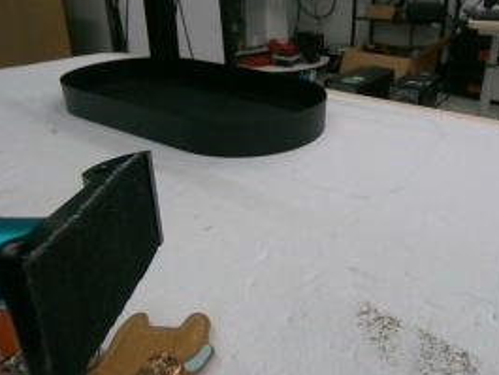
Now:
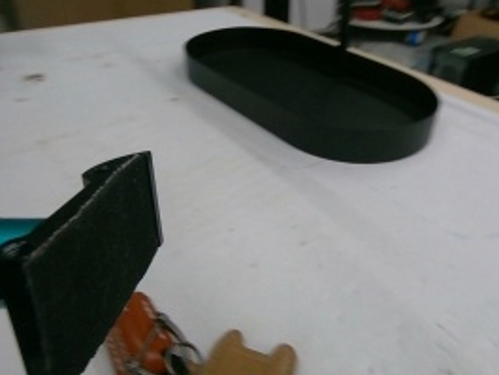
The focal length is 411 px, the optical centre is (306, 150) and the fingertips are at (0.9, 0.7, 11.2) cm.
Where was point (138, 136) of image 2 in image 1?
[12, 167]
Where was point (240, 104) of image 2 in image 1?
[129, 123]
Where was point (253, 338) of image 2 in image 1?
[161, 316]
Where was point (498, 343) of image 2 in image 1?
[408, 271]
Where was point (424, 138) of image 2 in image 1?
[319, 128]
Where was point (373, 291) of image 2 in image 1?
[285, 254]
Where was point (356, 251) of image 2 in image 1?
[264, 225]
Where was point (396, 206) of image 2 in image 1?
[299, 184]
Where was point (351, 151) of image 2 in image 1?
[249, 146]
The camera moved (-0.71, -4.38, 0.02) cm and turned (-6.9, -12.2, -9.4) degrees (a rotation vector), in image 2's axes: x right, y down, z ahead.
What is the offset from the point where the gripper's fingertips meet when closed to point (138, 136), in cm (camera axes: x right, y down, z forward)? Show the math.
Same point in image 1: (12, 167)
Lens distortion: small
Without the rotation = (12, 167) rotated by (6.9, 12.2, 9.4) degrees = (131, 82)
Disparity in y = 82 - 136 = -54 px
Pixels from centre = 82 - 150 = -68 px
Depth = (focal length · move down - pixels from centre · move ahead) / disparity = (411 · (-4.38) - (-68) · 0.02) / (-54) = (-1800.18 - (-1.36)) / (-54) = -1798.82 / (-54) = 33.3 cm
Right of the camera = (x - centre x) · depth / focal length = (138 - 306) · 33.3 / 411 = -13.6 cm
Down from the camera = (y - centre y) · depth / focal length = (136 - 150) · 33.3 / 411 = -1.1 cm
Offset = (right, down, depth) - fingertips = (-13.6, -1.1, 33.3) - (0.9, 0.7, 11.2) = (-14.5, -1.8, 22.1) cm
Between the fingers? no
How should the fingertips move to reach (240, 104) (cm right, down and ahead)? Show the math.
Same point in image 1: (129, 123)
Lens distortion: small
Without the rotation = (129, 123) rotated by (6.9, 12.2, 9.4) degrees = (233, 56)
Disparity in y = 56 - 104 = -48 px
Pixels from centre = 56 - 150 = -94 px
Depth = (focal length · move down - pixels from centre · move ahead) / disparity = (411 · (-4.38) - (-94) · 0.02) / (-48) = (-1800.18 - (-1.88)) / (-48) = -1798.3 / (-48) = 37.5 cm
Right of the camera = (x - centre x) · depth / focal length = (240 - 306) · 37.5 / 411 = -6.0 cm
Down from the camera = (y - centre y) · depth / focal length = (104 - 150) · 37.5 / 411 = -4.2 cm
Offset = (right, down, depth) - fingertips = (-6.0, -4.2, 37.5) - (0.9, 0.7, 11.2) = (-6.9, -4.9, 26.3) cm
Between the fingers? no
